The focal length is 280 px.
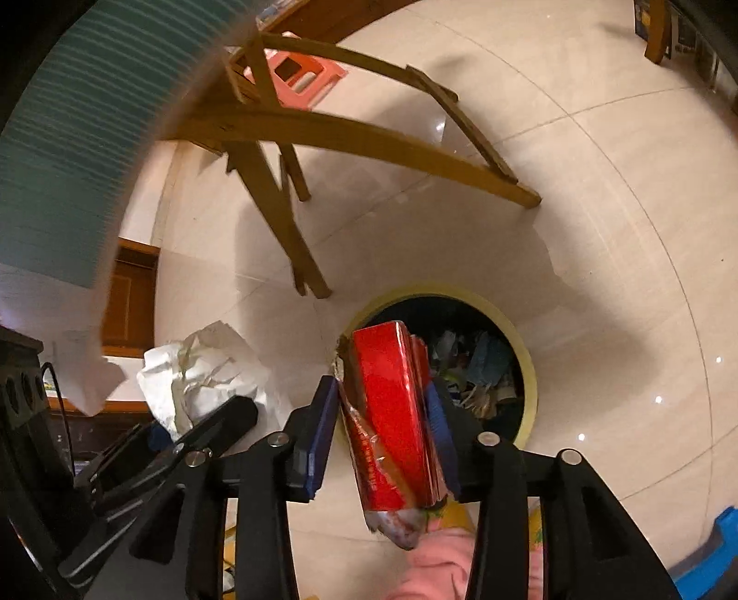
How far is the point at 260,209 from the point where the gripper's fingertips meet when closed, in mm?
319

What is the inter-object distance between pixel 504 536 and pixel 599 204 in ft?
1.987

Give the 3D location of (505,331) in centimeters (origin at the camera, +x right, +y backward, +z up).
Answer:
(11.7, -24.8, -1.4)

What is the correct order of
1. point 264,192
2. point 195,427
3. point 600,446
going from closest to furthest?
point 195,427
point 264,192
point 600,446

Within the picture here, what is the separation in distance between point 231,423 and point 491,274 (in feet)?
1.639

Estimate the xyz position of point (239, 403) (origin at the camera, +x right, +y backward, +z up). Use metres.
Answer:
(-0.071, -0.124, -0.043)

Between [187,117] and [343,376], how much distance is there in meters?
0.220

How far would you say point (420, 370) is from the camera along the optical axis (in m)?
0.111

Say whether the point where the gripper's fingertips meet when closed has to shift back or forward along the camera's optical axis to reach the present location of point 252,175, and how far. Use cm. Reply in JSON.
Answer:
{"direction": "forward", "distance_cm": 15.2}

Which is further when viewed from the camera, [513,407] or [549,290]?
[549,290]

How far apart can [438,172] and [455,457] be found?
0.333 meters

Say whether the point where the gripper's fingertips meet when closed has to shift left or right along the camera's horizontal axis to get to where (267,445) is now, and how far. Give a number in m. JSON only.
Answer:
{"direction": "left", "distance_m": 0.033}

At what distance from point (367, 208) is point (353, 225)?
0.057 meters

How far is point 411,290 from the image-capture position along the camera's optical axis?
0.310 m

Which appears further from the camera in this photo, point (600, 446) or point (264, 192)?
point (600, 446)

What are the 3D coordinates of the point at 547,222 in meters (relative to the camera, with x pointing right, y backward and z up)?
(0.322, -0.459, 0.183)

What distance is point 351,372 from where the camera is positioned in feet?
0.360

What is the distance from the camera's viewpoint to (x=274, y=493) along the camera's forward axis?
0.053 metres

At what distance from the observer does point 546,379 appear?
17.09 inches

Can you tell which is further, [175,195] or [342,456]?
[175,195]

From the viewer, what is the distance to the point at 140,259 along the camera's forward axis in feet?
5.240

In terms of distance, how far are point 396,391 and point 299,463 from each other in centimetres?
4.6

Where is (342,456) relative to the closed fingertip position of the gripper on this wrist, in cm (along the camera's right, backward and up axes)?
(-9.6, -50.9, -31.0)

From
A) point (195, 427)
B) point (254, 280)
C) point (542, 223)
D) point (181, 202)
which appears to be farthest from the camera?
point (181, 202)

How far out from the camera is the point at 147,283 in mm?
1668

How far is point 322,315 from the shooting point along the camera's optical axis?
70.4 centimetres

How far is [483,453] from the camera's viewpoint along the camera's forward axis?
6.7cm
